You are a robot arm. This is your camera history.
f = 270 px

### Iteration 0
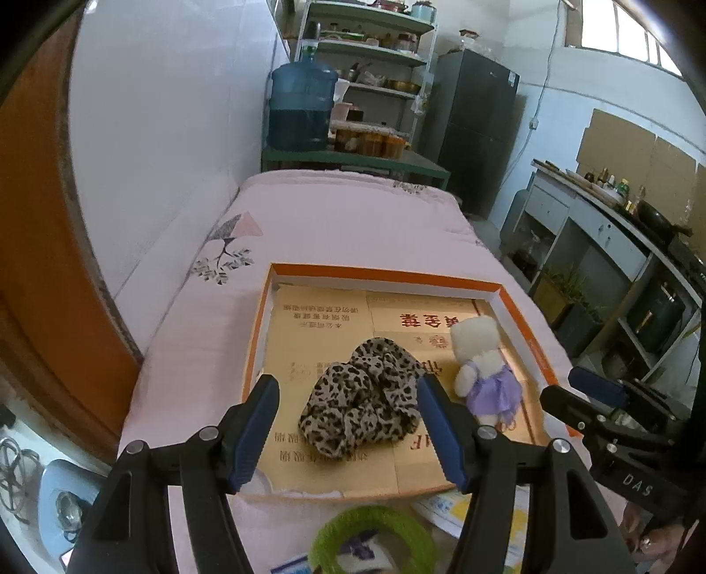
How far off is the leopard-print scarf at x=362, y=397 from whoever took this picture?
19.4 cm.


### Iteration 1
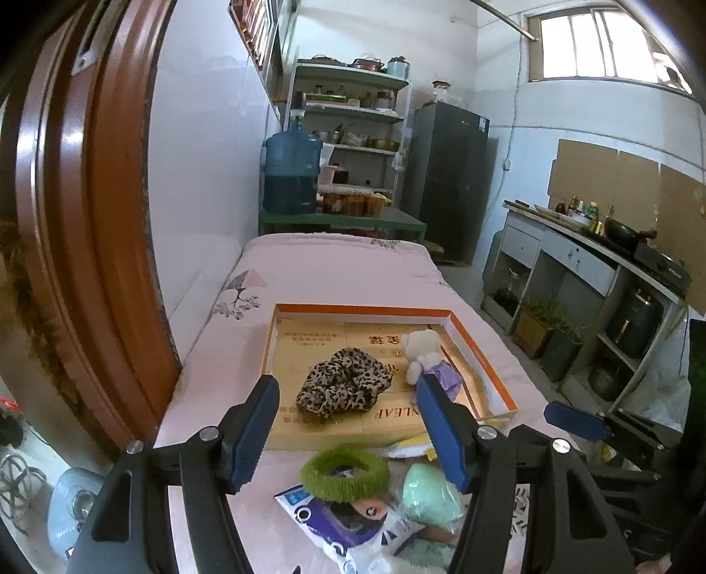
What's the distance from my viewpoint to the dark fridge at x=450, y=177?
203.9 cm.

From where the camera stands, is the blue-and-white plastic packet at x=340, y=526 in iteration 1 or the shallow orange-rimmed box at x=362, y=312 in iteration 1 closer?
The blue-and-white plastic packet.


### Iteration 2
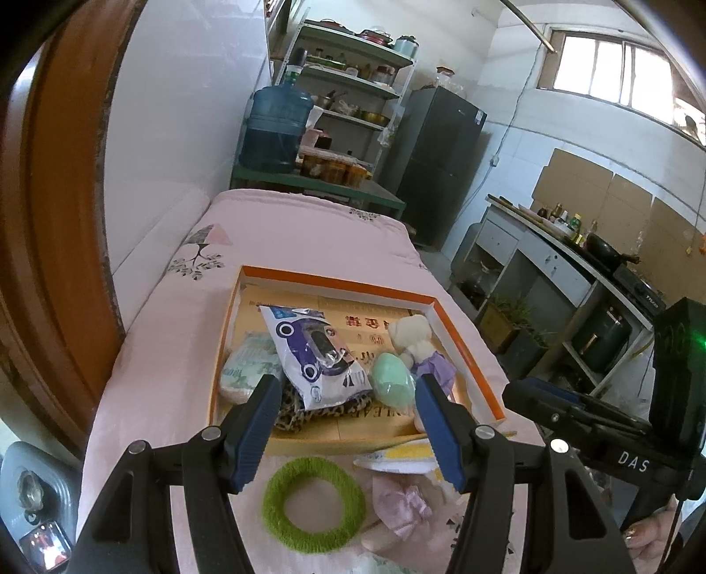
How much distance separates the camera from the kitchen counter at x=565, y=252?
91.8 cm.

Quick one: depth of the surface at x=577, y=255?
85.3 cm.

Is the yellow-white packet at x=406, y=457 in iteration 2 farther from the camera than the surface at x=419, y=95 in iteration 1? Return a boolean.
False

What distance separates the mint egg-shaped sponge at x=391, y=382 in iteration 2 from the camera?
24.0 cm.

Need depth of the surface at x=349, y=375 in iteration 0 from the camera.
19.6 cm.

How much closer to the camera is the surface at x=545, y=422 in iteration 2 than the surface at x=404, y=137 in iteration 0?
175.5 cm.

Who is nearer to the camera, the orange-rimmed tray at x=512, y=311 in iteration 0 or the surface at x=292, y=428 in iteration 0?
The surface at x=292, y=428 in iteration 0.

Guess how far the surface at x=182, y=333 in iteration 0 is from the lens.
23.7 cm.

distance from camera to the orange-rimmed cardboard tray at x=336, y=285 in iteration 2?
37.2 cm.

